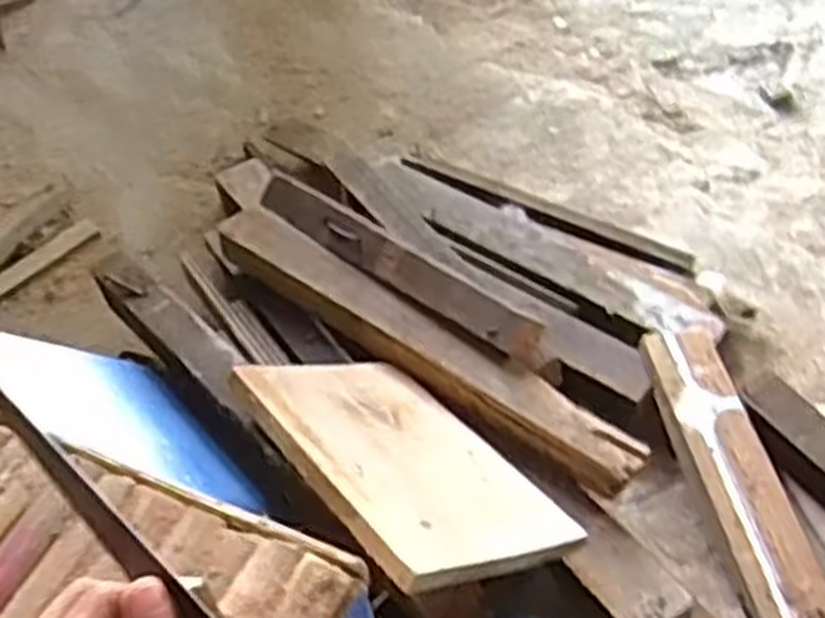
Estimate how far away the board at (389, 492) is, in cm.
77.3
